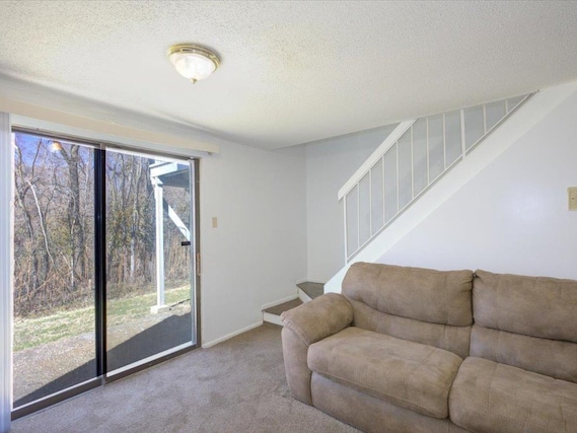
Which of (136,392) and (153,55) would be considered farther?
(136,392)

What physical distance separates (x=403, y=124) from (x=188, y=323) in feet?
9.68

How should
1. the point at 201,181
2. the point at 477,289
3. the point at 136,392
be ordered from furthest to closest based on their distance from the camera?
the point at 201,181
the point at 136,392
the point at 477,289

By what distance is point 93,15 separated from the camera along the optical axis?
4.20 feet

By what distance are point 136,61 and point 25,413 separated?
8.17ft

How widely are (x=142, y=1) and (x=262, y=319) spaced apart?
343cm

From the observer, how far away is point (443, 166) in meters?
3.26

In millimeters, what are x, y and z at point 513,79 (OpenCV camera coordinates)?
(1514, -919, 1871)

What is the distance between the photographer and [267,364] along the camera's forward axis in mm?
2691

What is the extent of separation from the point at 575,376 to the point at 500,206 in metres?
1.14

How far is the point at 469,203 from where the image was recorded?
226 cm

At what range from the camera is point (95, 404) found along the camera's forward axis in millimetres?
2175

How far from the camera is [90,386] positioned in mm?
2360

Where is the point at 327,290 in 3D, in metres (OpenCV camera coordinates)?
(0.41, 0.79, 3.03)

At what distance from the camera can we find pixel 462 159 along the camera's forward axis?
232 cm

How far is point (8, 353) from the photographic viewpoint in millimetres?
1892

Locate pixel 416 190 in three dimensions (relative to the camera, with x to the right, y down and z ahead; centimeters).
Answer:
(158, -32, 347)

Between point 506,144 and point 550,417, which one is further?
point 506,144

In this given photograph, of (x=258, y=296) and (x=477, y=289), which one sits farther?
(x=258, y=296)

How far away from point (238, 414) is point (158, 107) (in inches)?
94.9

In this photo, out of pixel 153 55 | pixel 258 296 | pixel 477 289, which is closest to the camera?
pixel 153 55

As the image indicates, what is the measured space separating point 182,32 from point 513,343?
2.57 meters

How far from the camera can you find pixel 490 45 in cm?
149
